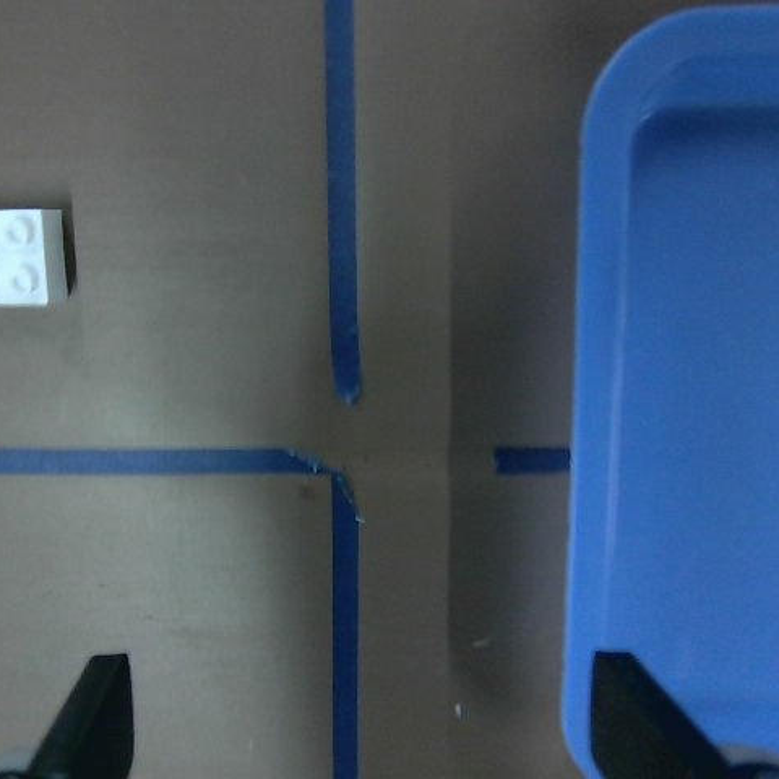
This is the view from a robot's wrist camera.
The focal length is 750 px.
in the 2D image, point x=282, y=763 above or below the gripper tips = below
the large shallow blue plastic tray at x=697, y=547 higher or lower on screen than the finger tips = higher
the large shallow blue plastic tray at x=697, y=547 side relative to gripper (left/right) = right
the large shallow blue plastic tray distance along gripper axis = 4.8in
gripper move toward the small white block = 4.5in to the left; 3.7in up; 4.2in forward
